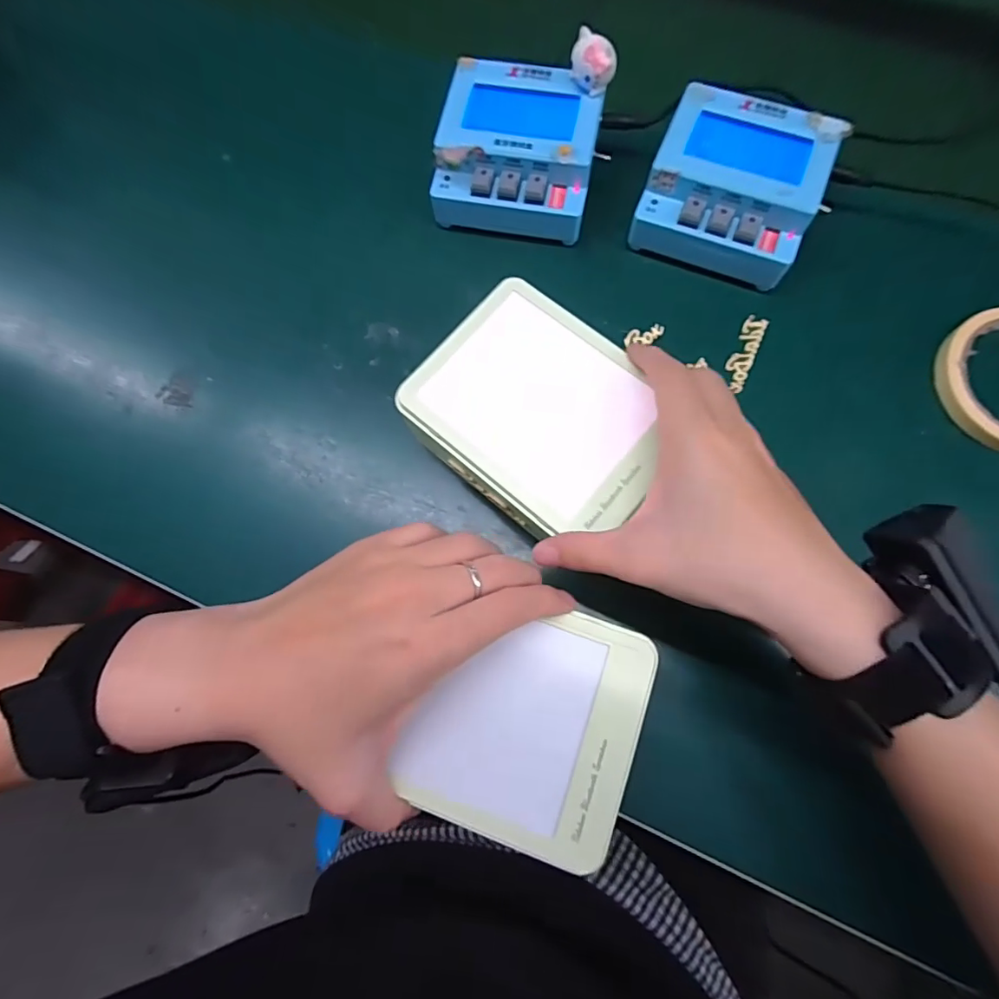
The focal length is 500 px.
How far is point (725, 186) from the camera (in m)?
0.30
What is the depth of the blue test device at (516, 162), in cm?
34.4
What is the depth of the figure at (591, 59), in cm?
31.4
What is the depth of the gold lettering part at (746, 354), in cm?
32.3
